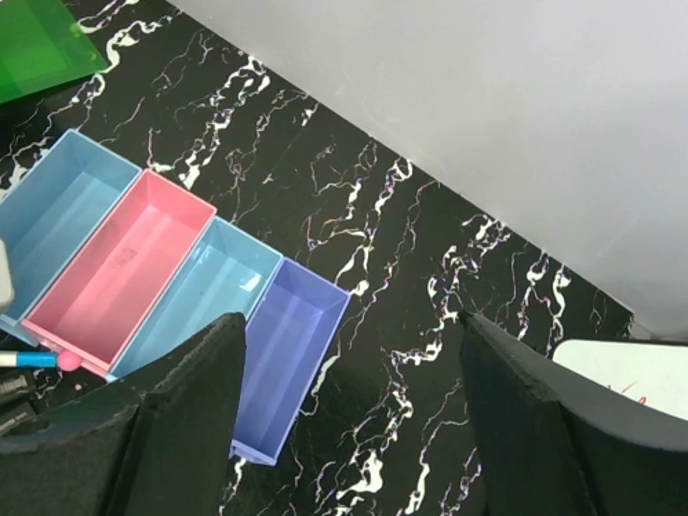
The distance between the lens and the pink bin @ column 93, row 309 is 49.3 cm.
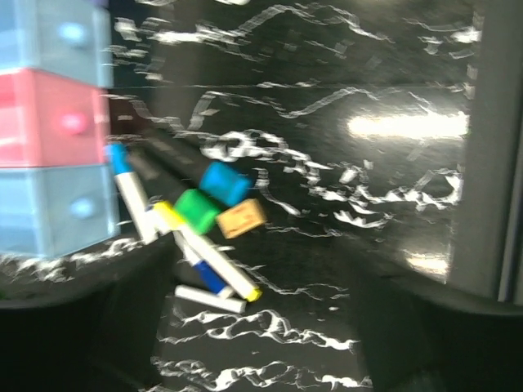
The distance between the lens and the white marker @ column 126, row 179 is 29.9 cm.
